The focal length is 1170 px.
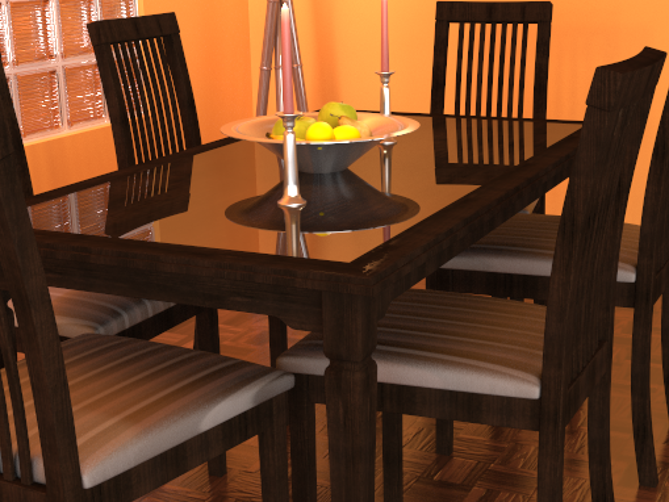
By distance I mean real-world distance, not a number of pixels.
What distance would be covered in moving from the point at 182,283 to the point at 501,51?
152 centimetres

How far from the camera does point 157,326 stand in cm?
193

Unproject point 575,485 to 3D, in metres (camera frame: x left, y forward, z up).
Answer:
(-0.43, 2.08, -0.42)

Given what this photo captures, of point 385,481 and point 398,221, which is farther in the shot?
point 385,481

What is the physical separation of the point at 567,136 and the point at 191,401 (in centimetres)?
113

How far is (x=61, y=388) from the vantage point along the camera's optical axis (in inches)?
48.7

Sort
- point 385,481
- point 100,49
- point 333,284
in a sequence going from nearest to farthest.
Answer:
point 333,284
point 385,481
point 100,49

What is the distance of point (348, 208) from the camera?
170 cm

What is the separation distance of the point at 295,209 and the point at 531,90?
196 cm

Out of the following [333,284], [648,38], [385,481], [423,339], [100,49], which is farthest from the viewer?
[648,38]

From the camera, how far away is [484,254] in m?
2.09

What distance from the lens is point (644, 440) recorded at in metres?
2.05

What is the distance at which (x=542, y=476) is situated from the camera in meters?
1.52

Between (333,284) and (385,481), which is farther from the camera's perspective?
(385,481)

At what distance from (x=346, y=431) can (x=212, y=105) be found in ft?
7.85

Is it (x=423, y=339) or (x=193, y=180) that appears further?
(x=193, y=180)

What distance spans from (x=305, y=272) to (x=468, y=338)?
1.08 feet

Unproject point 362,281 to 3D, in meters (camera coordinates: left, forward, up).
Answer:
(-0.03, 1.35, -0.04)

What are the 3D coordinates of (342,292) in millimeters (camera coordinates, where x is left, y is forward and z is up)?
(-9, 1360, -49)

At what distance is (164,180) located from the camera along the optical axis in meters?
1.93

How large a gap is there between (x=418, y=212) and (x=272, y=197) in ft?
0.80

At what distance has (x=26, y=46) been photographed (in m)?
2.94

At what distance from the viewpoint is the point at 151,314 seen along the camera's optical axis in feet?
6.16
